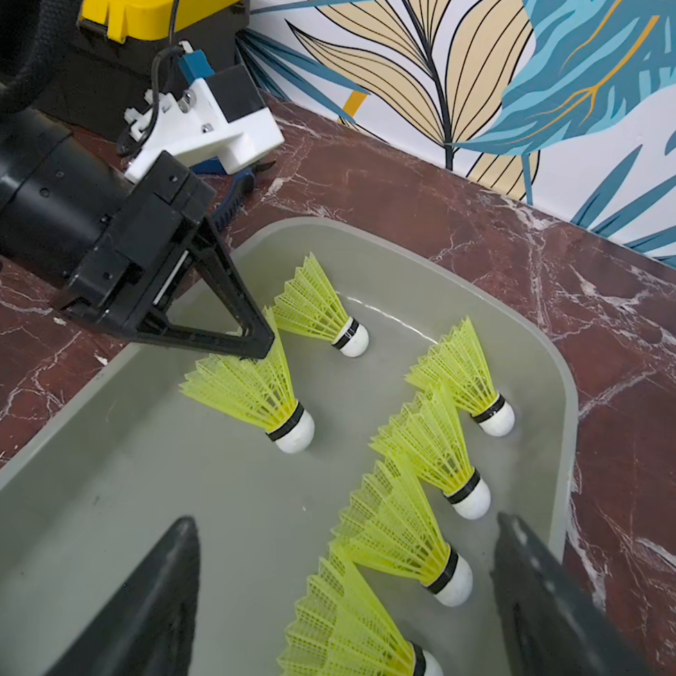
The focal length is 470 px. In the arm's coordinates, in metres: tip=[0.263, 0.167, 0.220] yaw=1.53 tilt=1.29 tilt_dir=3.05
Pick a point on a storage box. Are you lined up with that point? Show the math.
Storage box: pixel (565, 411)
Where the gripper would land if lowered straight down: below the image
Offset right in the image ≈ 0.168 m
Offset up in the image ≈ 0.133 m
Image right, in the arm's axes = (cos(yaw), sin(yaw)) = (cos(1.53), sin(1.53)) = (0.041, 0.999)
Image up, in the arm's axes = (-sin(yaw), cos(yaw)) = (-0.999, 0.041)
Move = offset right * image right + offset up * image up = 0.168 * (0.041, 0.999) + 0.133 * (-0.999, 0.041) = (-0.126, 0.173) m
Goal = tip + move = (0.263, 0.167) + (-0.126, 0.173) = (0.137, 0.340) m
Length of the move = sqrt((-0.126)^2 + 0.173^2) = 0.214 m
Lined up (within 0.02 m)? 0.214 >= 0.02, so no
